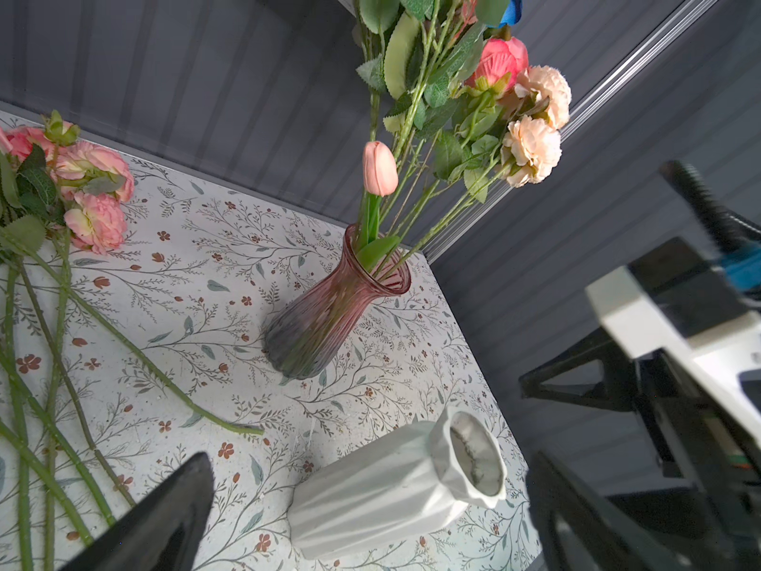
To come at the stem @ (13, 437) from its side facing away from the gripper, should you approach it from its right or left, in the camera's view? -> left
Cropping slivers off the image's lower edge, which object is lost sooner, the pink bloom @ (95, 221) or the vase @ (307, 334)? -> the vase
If a crop mistakenly cut the stem @ (13, 437) out of the photo, which half was kept, left or right? -> right
Someone who gets it wrong says the vase @ (307, 334) is on which side of the gripper in the camera view, right or left? -> right
If a scanner read the photo column by column starting from the right, which would it reach first: the pink bloom @ (95, 221) or the vase @ (307, 334)? -> the vase
If the arm must approach the pink bloom @ (95, 221) from the side without crossing over the pink tulip @ (380, 169) in the image, should it come from the left or right? -> left
